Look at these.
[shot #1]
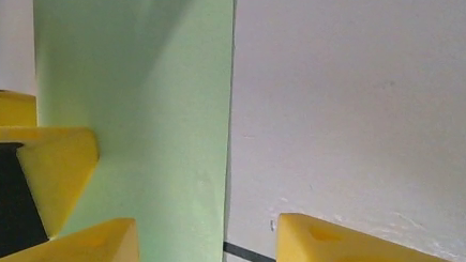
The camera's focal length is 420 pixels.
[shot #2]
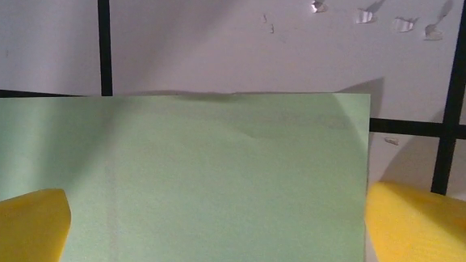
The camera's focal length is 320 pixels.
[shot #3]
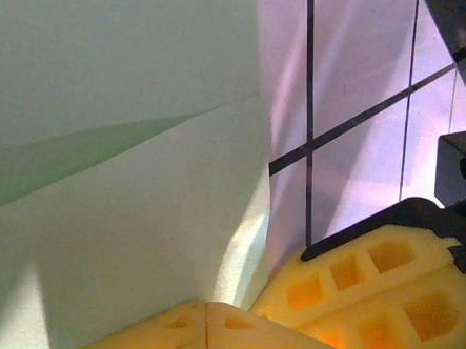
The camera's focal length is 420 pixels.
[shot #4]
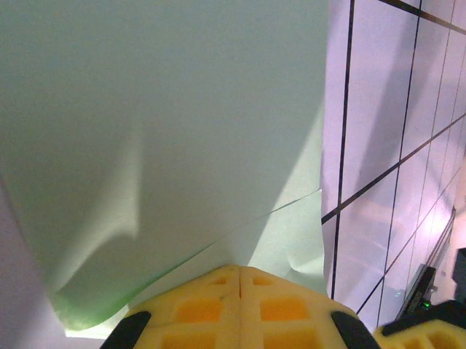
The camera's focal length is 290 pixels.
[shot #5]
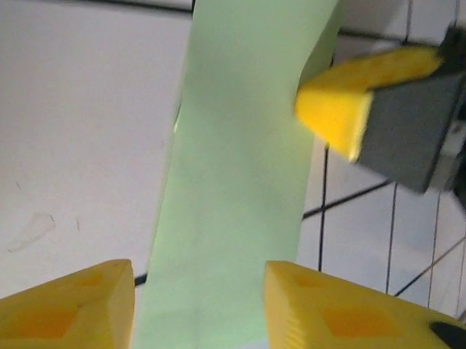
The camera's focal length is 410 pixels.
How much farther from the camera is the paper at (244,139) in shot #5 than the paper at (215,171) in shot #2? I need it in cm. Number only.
8.1
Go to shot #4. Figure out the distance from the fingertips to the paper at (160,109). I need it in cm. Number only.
6.0
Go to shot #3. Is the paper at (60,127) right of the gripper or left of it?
left
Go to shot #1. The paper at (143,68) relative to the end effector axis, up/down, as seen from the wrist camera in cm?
0.6 up
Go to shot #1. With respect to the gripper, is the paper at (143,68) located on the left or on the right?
left
